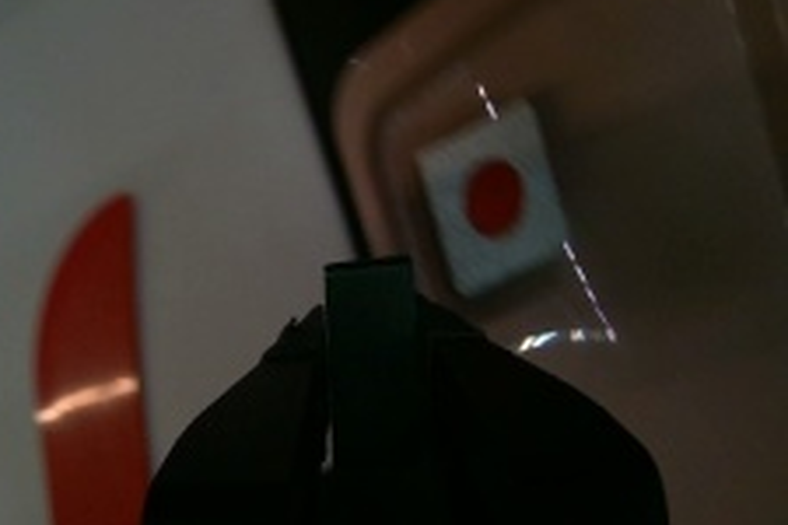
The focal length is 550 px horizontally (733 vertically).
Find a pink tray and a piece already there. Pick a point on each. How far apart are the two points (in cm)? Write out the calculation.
Pink tray: pixel (681, 64), depth ≈ 18.3 cm
Piece already there: pixel (488, 197), depth ≈ 18.2 cm
Gap across the image ≈ 7.4 cm
Depth gap = 18.3 − 18.2 = 0.1 cm
Straight-line distance = √(gap across the image² + depth gap²) = √(7.4² + 0.1²) = 7.4 cm
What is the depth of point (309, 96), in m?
0.18
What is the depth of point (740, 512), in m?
0.19
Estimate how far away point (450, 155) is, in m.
0.18
